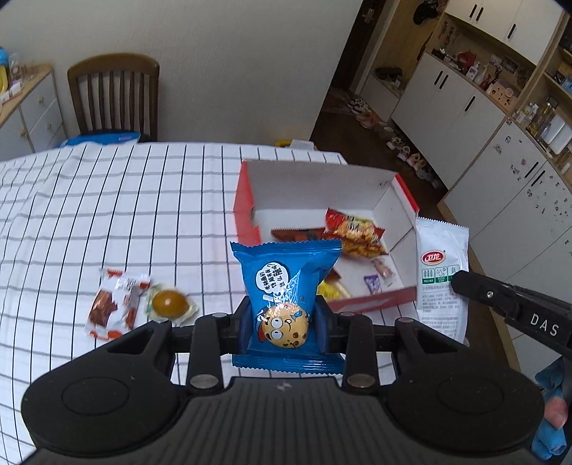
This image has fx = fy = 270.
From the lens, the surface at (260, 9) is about 75.0 cm away.
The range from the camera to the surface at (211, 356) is 7.1 cm.
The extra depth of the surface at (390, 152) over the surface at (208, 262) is 184.8 cm.
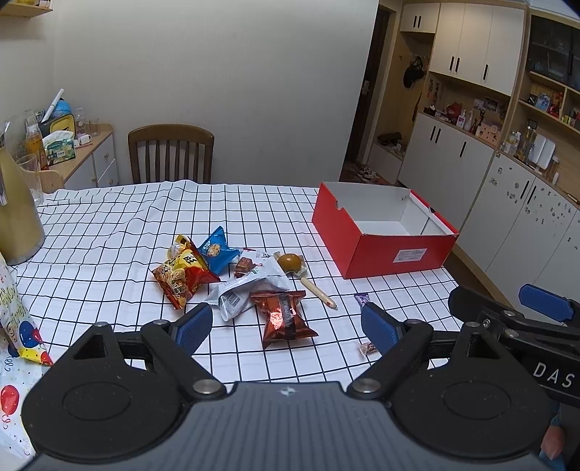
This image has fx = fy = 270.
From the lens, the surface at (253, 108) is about 123.0 cm away.
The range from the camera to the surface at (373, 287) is 50.7 cm.
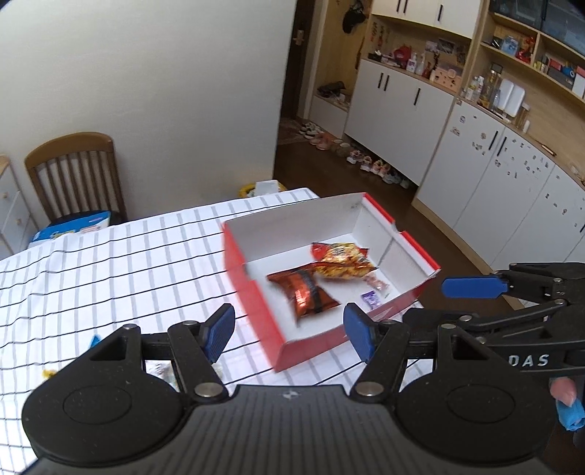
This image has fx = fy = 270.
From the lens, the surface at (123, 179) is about 103.7 cm away.
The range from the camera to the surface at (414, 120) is 178.3 cm.
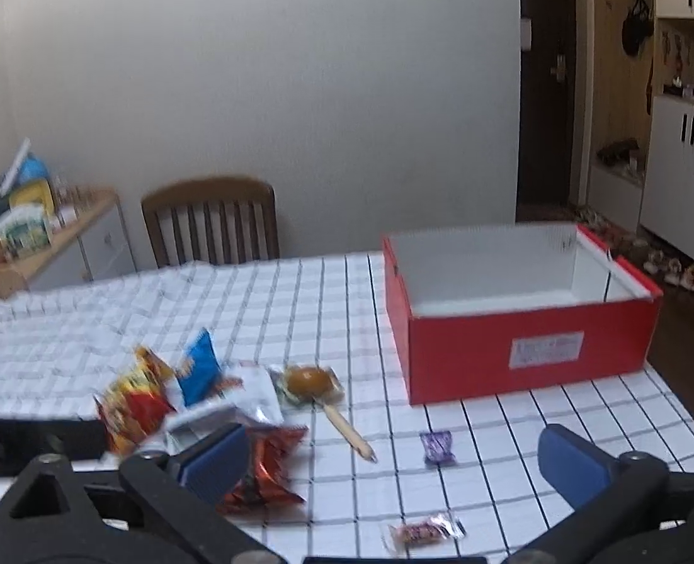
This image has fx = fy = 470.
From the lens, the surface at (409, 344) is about 43.0 cm away.
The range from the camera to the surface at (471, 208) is 148.9 cm.
